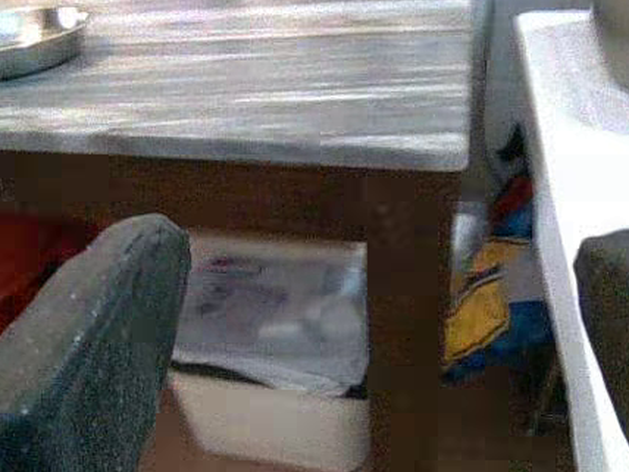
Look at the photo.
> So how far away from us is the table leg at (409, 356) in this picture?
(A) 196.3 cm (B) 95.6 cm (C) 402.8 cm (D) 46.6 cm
(D)
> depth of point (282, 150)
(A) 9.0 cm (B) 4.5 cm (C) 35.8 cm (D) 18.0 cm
(C)
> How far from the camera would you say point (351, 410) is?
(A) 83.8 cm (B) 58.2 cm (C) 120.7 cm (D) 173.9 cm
(A)
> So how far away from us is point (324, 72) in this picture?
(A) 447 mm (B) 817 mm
(A)
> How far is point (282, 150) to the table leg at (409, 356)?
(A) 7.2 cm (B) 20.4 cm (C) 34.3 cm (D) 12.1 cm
(B)
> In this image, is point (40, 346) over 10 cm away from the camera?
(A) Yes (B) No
(B)
